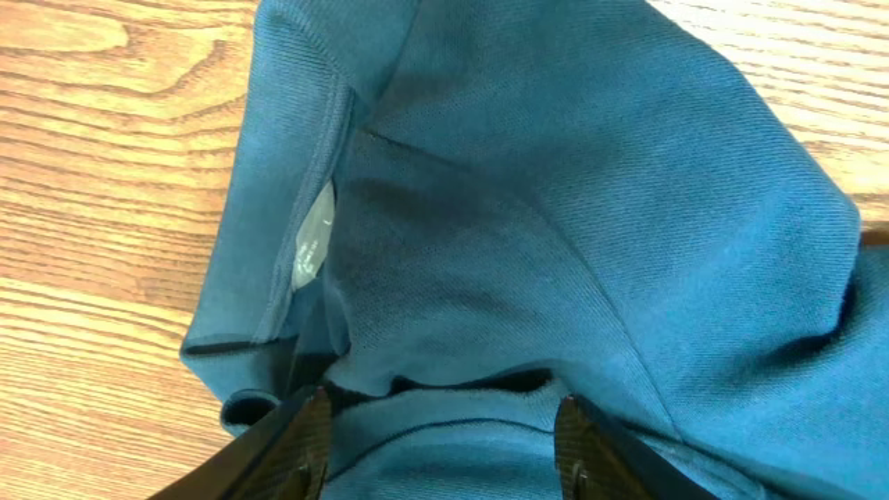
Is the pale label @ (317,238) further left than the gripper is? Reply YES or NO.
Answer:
YES
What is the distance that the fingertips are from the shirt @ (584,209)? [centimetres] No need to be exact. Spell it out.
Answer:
nine centimetres
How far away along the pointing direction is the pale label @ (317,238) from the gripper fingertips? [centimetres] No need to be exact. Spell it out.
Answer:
nine centimetres
